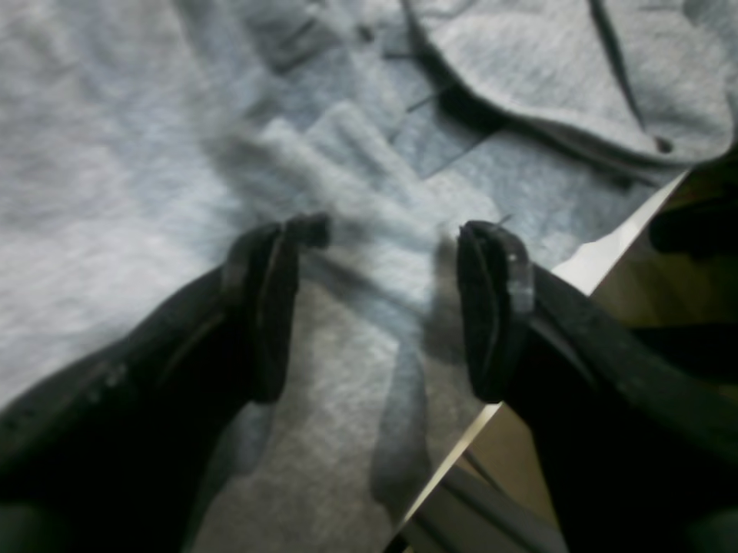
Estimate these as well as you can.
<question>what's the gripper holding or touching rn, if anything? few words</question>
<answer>crumpled grey fabric</answer>
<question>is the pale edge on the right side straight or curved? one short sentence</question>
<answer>It looks straight, running diagonally.</answer>
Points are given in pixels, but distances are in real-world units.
<question>Between the spot at x=297, y=465 and the spot at x=357, y=498, what's the distance?</question>
<answer>approximately 0.9 inches</answer>
<question>Can you measure the shirt at x=74, y=191 to the spot at x=174, y=208?</question>
<answer>approximately 1.1 inches</answer>
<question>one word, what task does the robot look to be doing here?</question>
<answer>folding</answer>
<question>depth from camera for the spot at x=540, y=86</question>
<answer>approximately 5.8 inches</answer>
